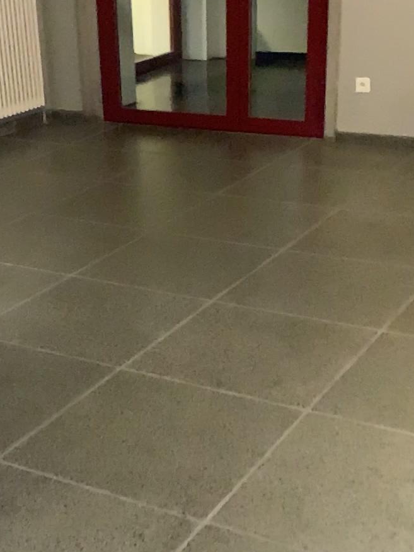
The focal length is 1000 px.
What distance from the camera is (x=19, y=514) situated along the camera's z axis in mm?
2587

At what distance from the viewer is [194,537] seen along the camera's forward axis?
248 cm

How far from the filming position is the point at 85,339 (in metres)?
3.62

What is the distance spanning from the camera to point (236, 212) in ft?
16.5

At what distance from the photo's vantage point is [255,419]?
304 centimetres

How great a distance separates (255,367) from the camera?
3.38m

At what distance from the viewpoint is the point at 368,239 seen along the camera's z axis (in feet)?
15.0

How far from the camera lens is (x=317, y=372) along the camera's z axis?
333 centimetres
